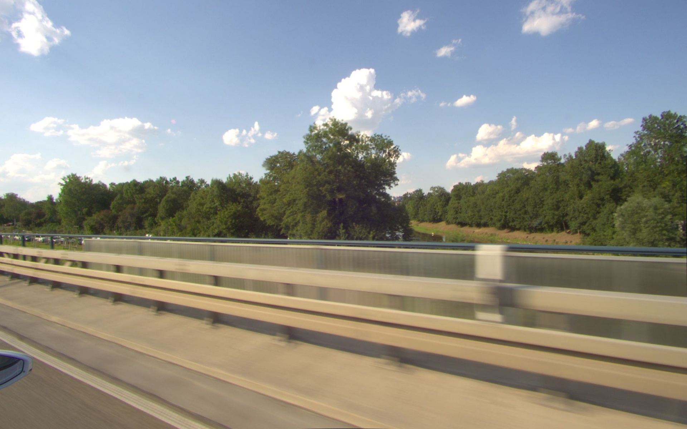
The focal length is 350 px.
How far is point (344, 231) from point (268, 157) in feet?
80.9

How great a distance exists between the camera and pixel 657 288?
3.01 metres

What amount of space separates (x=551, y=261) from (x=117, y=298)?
6634 mm

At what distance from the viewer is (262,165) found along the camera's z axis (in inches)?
2425

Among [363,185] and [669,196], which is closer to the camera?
[363,185]

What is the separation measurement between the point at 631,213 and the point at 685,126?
2705 cm

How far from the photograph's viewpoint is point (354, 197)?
48910mm

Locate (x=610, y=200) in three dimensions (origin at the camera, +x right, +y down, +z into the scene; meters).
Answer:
(58.32, -4.39, 76.97)

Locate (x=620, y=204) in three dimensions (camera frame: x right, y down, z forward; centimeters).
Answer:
(5905, -346, 7491)

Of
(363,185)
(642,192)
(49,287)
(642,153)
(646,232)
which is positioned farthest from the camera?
(642,153)

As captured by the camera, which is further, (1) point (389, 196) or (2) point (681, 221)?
(2) point (681, 221)

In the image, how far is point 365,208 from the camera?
172 feet

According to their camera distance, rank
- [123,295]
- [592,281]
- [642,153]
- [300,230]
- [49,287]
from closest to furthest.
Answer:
1. [592,281]
2. [123,295]
3. [49,287]
4. [300,230]
5. [642,153]

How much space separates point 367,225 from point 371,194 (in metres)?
6.89

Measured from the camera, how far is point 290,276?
3.92 metres

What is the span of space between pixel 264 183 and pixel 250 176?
1795 cm

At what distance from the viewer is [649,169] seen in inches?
2927

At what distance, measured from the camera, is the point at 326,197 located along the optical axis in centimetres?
4602

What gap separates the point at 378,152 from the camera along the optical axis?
67.2m

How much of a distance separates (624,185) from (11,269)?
96.7 meters

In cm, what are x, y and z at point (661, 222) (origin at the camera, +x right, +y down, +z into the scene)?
(5421, 24, 6000)

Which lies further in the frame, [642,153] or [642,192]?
[642,153]

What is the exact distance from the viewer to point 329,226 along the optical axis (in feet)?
146
